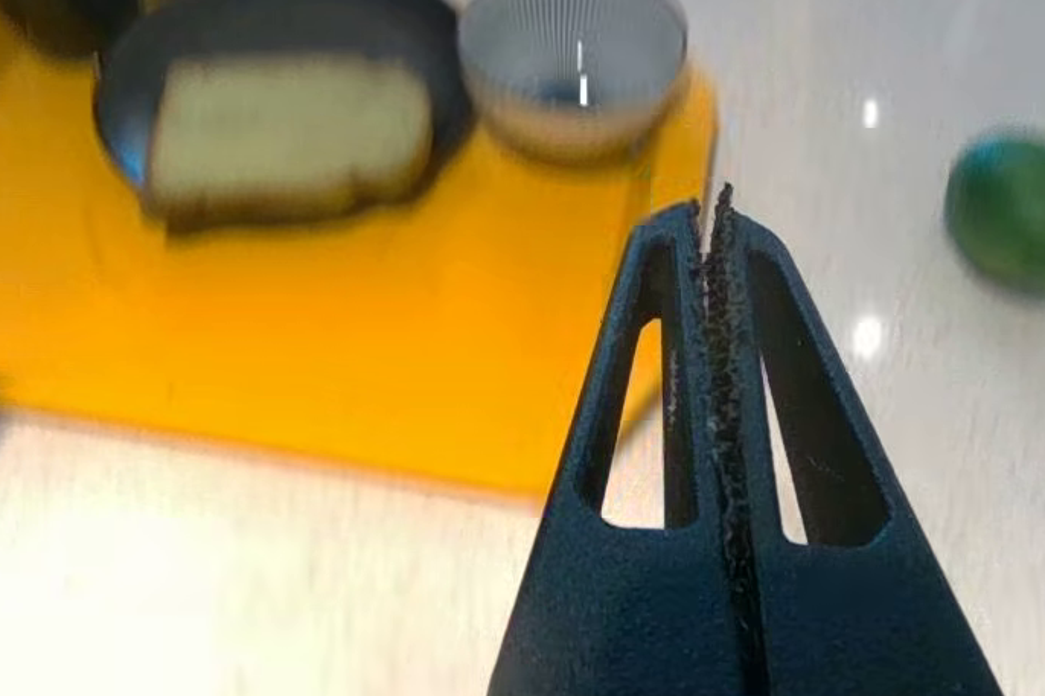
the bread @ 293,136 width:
13 centimeters
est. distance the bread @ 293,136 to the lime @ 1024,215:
35 centimeters
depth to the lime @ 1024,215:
45 centimeters
